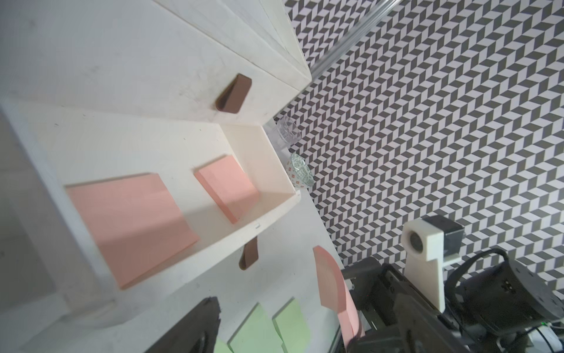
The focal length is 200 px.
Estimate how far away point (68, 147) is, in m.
0.162
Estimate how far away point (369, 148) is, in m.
0.714
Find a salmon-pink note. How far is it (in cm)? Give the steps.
Position in the image: (130, 212)
Opposite edges: (107, 180), (160, 263)
Apparent span = sqrt((160 - 107)**2 + (263 - 180)**2) = 98 px
True span ~ 8.0 cm
Distance = focal length * true span / apparent span = 200 * 8.0 / 98 = 16.3 cm
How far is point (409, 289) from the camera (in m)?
0.216
